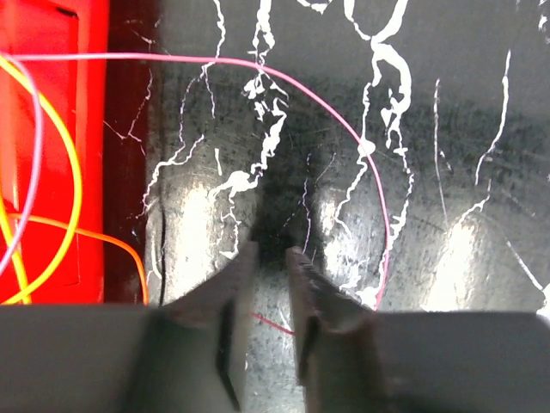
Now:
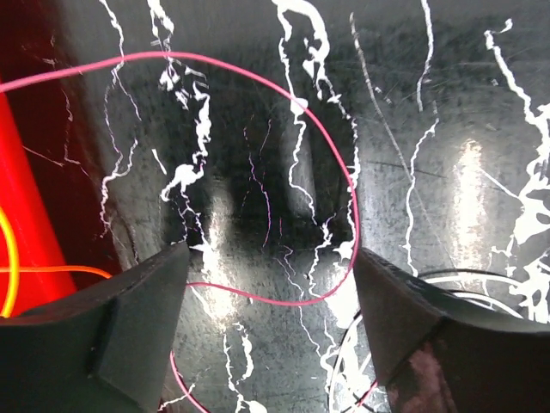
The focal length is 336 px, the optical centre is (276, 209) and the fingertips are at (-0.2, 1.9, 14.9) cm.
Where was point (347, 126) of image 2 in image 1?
[405, 179]
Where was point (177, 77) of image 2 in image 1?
[261, 89]
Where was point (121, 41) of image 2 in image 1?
[221, 42]
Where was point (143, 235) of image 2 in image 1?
[178, 227]
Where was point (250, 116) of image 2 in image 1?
[318, 144]
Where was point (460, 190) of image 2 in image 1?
[491, 268]
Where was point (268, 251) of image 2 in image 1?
[294, 276]
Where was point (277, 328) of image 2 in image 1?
[278, 355]
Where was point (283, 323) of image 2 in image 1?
[286, 351]
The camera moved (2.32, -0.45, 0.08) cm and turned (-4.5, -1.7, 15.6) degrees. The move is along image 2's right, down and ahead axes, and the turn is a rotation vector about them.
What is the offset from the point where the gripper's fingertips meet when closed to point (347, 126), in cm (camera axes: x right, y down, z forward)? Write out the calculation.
Same point in image 1: (405, 179)
Lens distortion: small
Without the rotation = (405, 179) rotated by (4.5, 1.7, -15.6) degrees = (402, 116)
Parallax in x = 402 - 347 = 55 px
Pixels from centre = 402 - 276 = 126 px
Depth = (focal length * move right - pixels from centre * move ahead) / parallax = (336 * 2.32 - 126 * 0.08) / 55 = (779.52 - 10.08) / 55 = 769.44 / 55 = 14.0 cm
Right of the camera = (x - centre x) * depth / focal length = (347 - 276) * 14.0 / 336 = 3.0 cm
Down from the camera = (y - centre y) * depth / focal length = (126 - 209) * 14.0 / 336 = -3.5 cm
Offset = (right, down, depth) - fingertips = (3.0, -3.5, 14.0) - (-0.2, 1.9, 14.9) = (3.2, -5.4, -0.9) cm
Would the fingertips close on that exact spot? no
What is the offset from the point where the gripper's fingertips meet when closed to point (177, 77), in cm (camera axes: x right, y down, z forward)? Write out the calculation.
Same point in image 1: (261, 89)
Lens distortion: small
Without the rotation = (261, 89) rotated by (4.5, 1.7, -15.6) degrees = (234, 66)
Parallax in x = 234 - 177 = 57 px
Pixels from centre = 234 - 276 = -42 px
Depth = (focal length * move right - pixels from centre * move ahead) / parallax = (336 * 2.32 - (-42) * 0.08) / 57 = (779.52 - (-3.36)) / 57 = 782.88 / 57 = 13.7 cm
Right of the camera = (x - centre x) * depth / focal length = (177 - 276) * 13.7 / 336 = -4.0 cm
Down from the camera = (y - centre y) * depth / focal length = (77 - 209) * 13.7 / 336 = -5.4 cm
Offset = (right, down, depth) - fingertips = (-4.0, -5.4, 13.7) - (-0.2, 1.9, 14.9) = (-3.8, -7.3, -1.2) cm
Would the fingertips close on that exact spot? no
